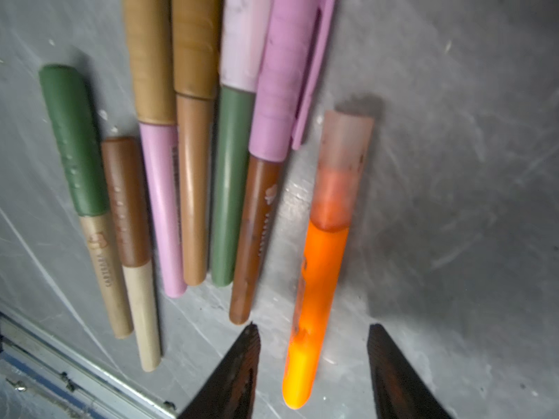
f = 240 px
Prompt: Using top-left origin pixel coordinates, which of the orange pen near <324, 271> or the translucent cap near <343, 163> has the maximum vertical coordinate?
Response: the orange pen

Prompt: With y measured upward from the image's bottom edge, is the y of the translucent cap near <343, 163> less than the y of the orange pen near <324, 271>?
Response: no

